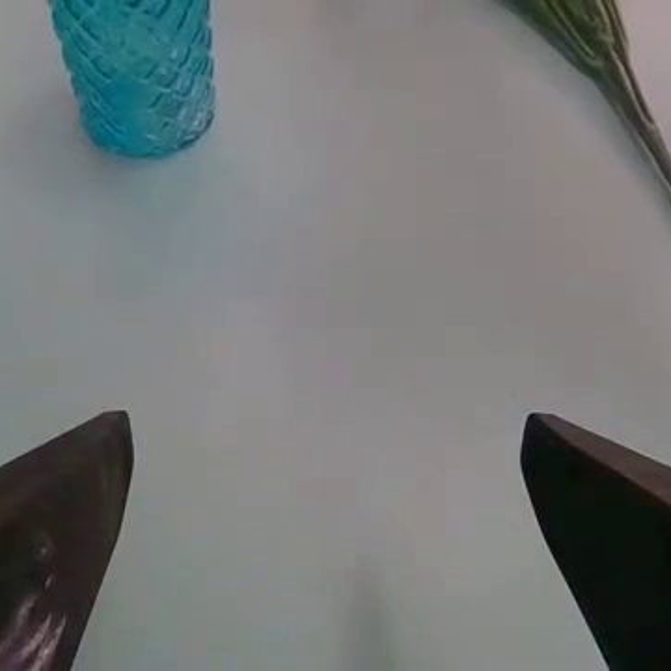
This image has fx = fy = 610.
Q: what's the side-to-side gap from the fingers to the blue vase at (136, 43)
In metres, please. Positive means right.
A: -0.055
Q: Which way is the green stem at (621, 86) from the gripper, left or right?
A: right
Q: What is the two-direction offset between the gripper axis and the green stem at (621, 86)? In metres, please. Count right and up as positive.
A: 0.141, 0.067
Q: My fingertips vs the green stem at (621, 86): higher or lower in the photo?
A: lower
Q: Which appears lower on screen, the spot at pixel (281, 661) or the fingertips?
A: the spot at pixel (281, 661)
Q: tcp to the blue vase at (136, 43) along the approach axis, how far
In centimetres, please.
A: 11.7
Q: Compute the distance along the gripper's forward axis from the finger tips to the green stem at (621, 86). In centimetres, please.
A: 18.9
